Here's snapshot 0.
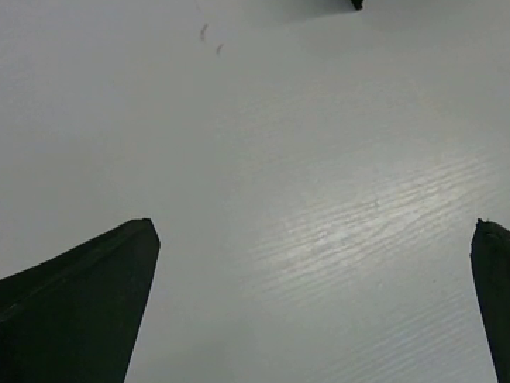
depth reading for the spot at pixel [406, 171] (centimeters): 40.3
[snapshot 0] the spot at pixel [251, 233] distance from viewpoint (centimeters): 38.2
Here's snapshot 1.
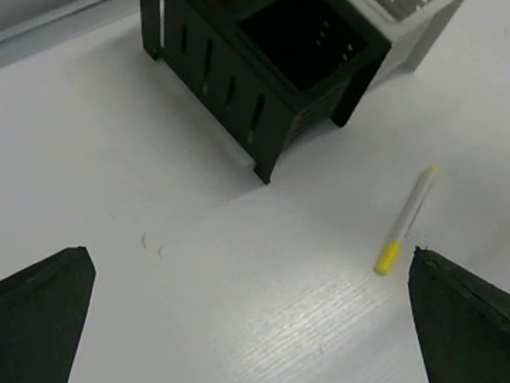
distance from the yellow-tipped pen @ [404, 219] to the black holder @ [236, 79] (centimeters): 20.9
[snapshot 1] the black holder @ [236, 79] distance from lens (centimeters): 43.6
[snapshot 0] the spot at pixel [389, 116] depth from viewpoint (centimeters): 41.1
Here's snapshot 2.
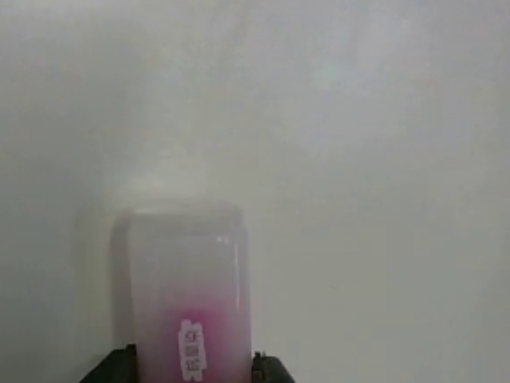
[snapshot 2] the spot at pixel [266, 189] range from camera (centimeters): 16.0
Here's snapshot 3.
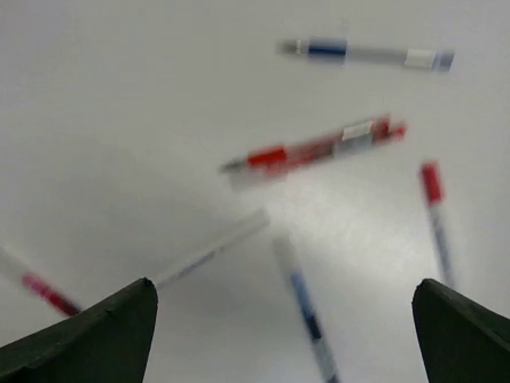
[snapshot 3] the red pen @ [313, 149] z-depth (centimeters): 35.5
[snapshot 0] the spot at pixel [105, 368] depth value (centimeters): 12.6
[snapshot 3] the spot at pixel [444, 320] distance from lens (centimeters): 11.4
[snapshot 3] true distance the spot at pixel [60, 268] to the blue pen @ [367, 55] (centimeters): 29.5
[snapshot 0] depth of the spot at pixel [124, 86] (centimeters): 39.3
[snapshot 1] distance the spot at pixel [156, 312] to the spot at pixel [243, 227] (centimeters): 10.5
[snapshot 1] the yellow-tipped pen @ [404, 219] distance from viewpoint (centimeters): 52.0
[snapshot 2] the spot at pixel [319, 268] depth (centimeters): 16.9
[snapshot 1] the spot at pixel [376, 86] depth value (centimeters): 57.6
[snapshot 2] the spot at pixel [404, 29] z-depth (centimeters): 16.7
